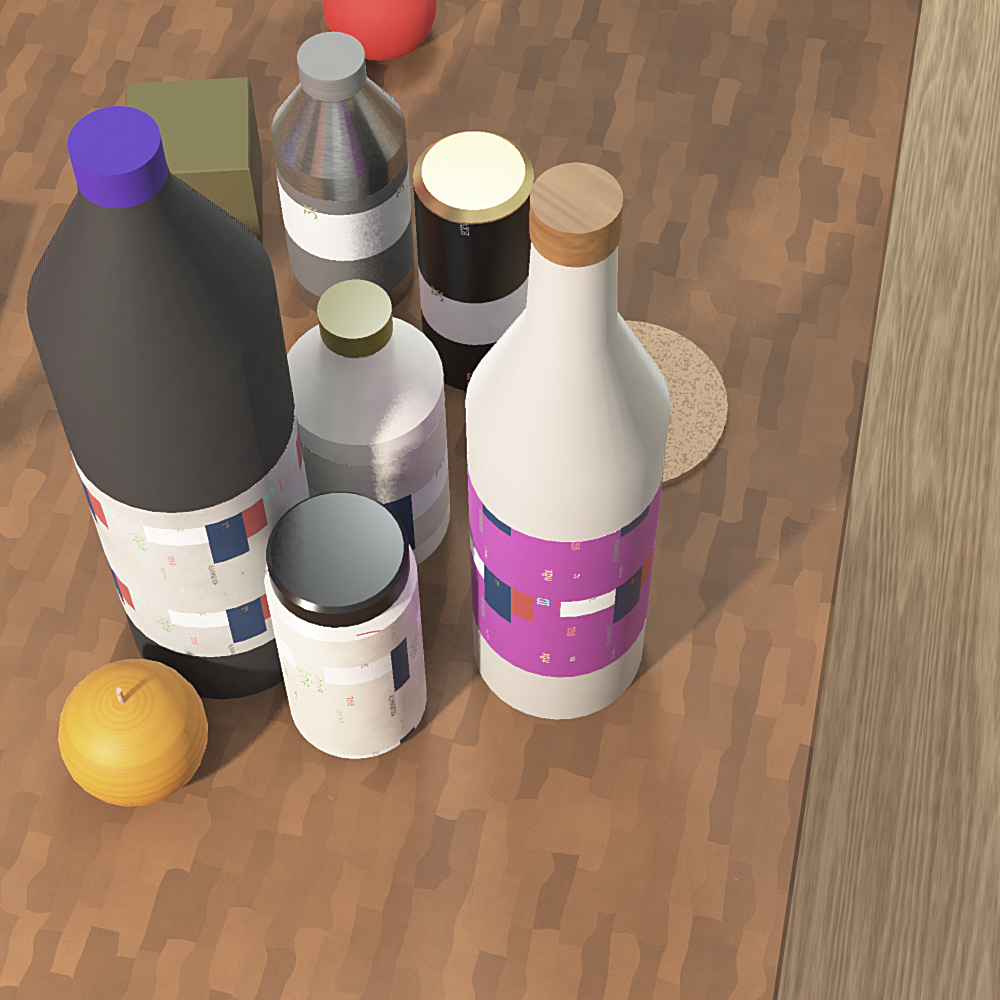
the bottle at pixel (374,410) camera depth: 818 mm
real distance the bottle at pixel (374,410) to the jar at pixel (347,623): 101 mm
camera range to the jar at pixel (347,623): 763 mm
